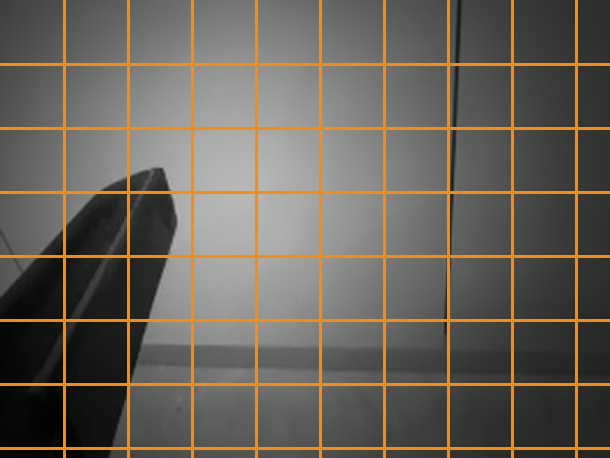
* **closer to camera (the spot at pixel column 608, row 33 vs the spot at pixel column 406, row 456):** spot at pixel column 608, row 33
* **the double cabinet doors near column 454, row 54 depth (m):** 0.494
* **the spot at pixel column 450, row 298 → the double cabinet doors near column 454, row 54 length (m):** 0.259
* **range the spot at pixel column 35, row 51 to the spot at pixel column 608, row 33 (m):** 0.392
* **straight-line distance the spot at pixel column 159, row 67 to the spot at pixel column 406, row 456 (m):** 0.468
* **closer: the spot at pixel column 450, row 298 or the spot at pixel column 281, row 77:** spot at pixel column 281, row 77
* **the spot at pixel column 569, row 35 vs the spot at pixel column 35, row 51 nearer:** spot at pixel column 569, row 35
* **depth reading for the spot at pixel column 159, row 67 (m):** 0.536
